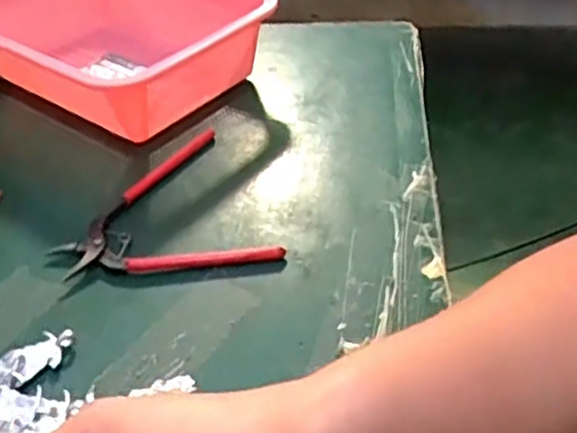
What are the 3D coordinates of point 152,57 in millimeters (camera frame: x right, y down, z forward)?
(-134, -158, 697)

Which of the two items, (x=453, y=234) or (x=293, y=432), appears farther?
(x=453, y=234)

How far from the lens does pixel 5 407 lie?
36.8 cm

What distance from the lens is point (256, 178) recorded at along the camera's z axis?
51.3 cm

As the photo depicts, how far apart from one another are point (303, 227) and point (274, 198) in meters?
0.036

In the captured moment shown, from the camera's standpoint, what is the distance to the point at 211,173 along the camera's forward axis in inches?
21.04

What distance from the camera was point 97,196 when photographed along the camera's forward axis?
502 mm

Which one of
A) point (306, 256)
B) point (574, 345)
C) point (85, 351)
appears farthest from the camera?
point (306, 256)

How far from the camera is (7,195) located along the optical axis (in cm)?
52.3

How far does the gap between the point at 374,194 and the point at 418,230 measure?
0.155ft

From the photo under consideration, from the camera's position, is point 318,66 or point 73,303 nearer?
point 73,303

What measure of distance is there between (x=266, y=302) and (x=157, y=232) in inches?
4.20

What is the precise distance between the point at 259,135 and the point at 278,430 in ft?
1.184

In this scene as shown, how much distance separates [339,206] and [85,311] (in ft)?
0.597

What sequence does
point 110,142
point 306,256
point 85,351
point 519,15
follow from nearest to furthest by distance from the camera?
point 85,351 → point 306,256 → point 110,142 → point 519,15

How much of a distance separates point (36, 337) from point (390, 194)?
0.821ft

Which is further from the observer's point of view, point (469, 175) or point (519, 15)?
point (519, 15)

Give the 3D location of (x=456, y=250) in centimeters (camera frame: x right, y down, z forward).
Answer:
(35.5, 7.2, 146.7)

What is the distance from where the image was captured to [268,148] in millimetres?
547

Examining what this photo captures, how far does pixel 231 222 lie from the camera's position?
0.484 metres

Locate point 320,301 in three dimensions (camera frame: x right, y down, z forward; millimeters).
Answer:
(19, 51, 424)

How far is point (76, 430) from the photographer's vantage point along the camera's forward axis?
9.12 inches

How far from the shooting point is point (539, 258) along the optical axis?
0.334 m
